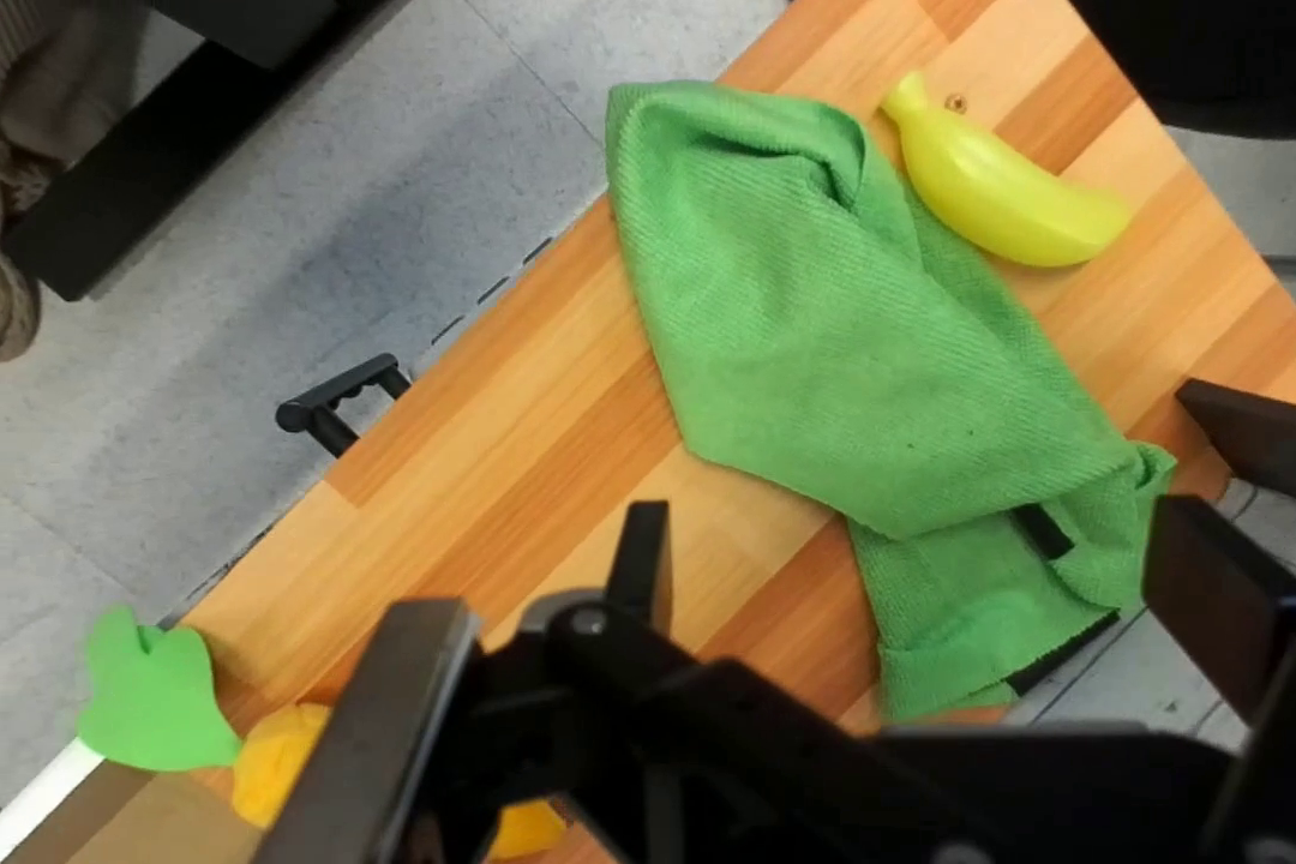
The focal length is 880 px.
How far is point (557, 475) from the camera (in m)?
0.301
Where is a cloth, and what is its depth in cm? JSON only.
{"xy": [837, 311], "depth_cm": 28.8}
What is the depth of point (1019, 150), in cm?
30.6
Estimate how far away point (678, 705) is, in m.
0.090
